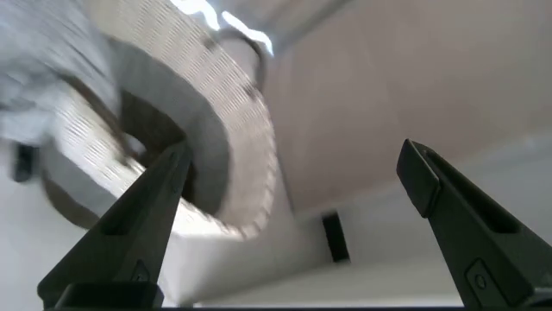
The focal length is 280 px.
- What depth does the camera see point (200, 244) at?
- Looks like 86.6 cm.
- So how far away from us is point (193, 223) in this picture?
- Roughly 45.2 cm.
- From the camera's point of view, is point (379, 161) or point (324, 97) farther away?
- Point (324, 97) is farther.
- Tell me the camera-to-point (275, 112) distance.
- Around 133.1 cm.
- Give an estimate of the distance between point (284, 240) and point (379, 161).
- My estimate is 48.6 cm.
